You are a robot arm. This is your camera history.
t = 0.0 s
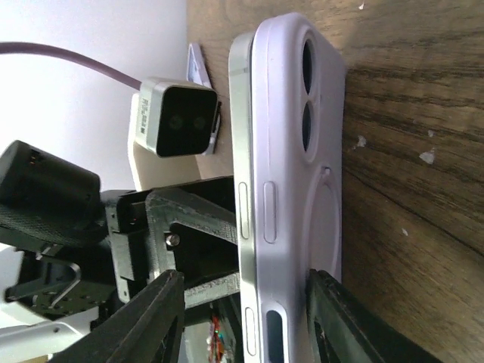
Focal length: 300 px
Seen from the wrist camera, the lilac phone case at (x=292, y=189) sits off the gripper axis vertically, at 3cm up.
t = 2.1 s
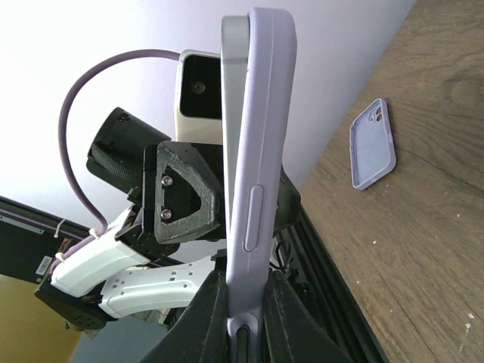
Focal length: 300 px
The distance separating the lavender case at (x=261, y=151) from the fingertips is 5cm.
